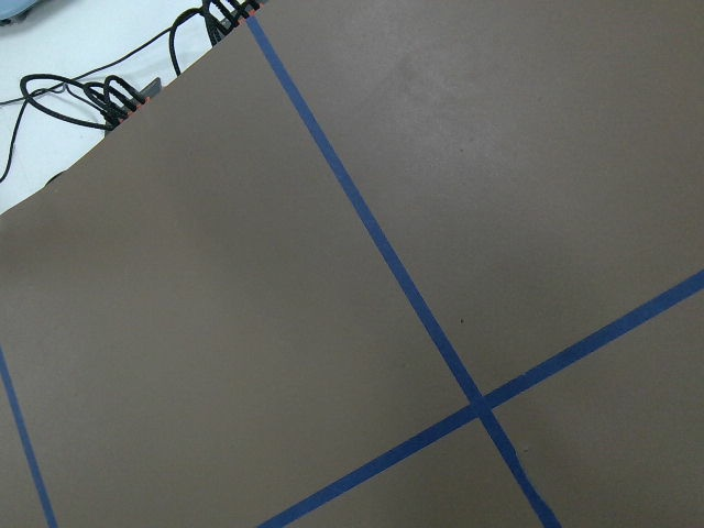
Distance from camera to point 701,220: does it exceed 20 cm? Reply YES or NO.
YES
